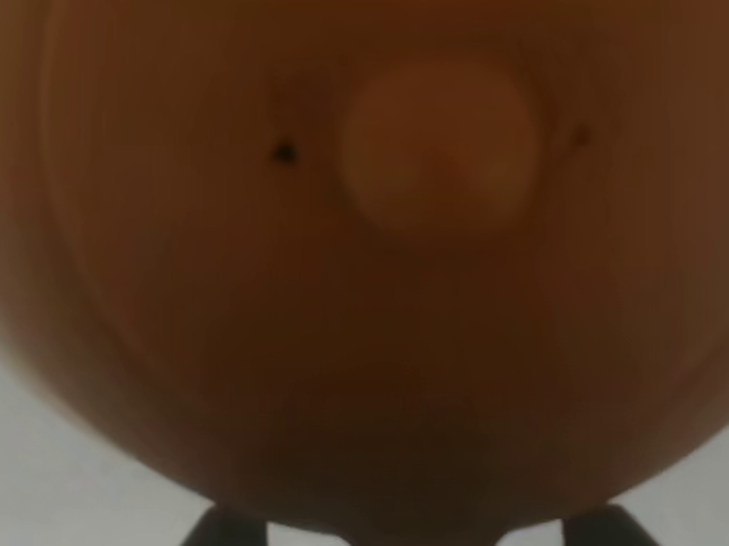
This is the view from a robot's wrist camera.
1. What is the distance between the surface at (689, 492) and the surface at (53, 471), measured point to point in inches? Format: JSON
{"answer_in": 3.3}
2. What distance separates the surface at (665, 500) from the surface at (4, 541) in inches? Format: JSON
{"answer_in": 3.4}
3. depth of the surface at (53, 471)
Answer in inches. Format: JSON
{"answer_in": 5.9}
4. What depth would a depth sensor at the camera report for the surface at (679, 510) in inches? Format: JSON
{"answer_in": 6.3}
5. Guess how far the surface at (4, 541) is from the lens. Answer in inches. Format: JSON
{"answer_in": 6.0}
